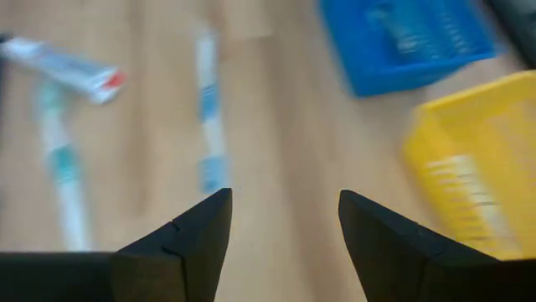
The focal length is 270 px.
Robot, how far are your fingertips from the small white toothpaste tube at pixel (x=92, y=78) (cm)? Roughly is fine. Around 23 cm to the small white toothpaste tube at pixel (x=92, y=78).
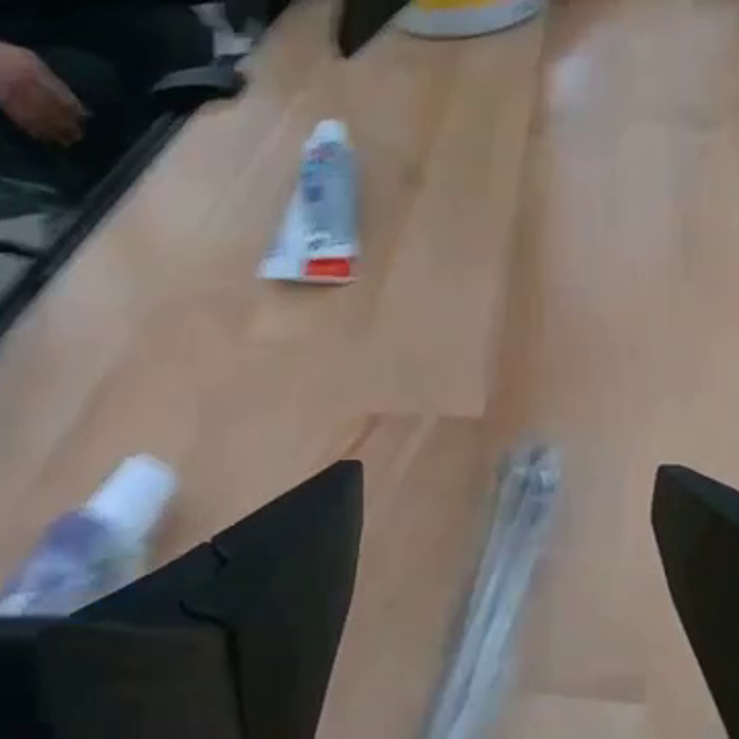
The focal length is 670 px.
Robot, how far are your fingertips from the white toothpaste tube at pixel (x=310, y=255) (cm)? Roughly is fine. Around 18 cm to the white toothpaste tube at pixel (x=310, y=255).
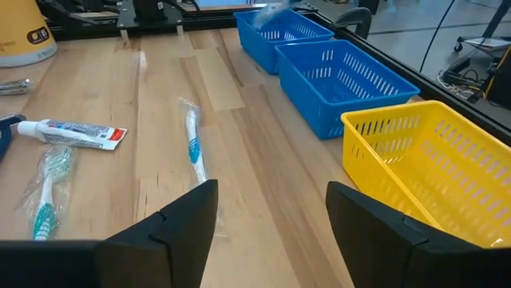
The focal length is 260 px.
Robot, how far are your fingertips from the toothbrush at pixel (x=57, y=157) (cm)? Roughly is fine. Around 24 cm to the toothbrush at pixel (x=57, y=157).
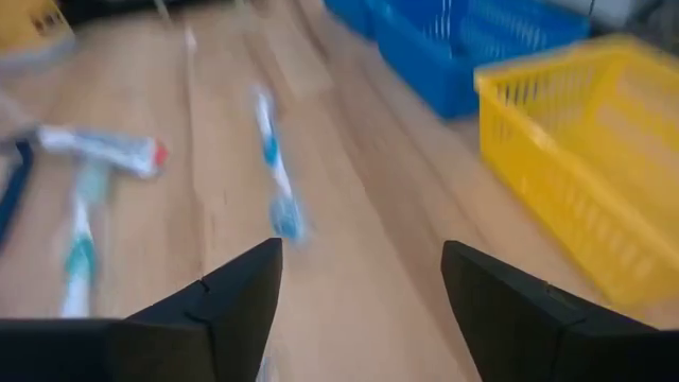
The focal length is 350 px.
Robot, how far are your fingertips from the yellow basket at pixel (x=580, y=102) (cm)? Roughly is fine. Around 22 cm to the yellow basket at pixel (x=580, y=102).
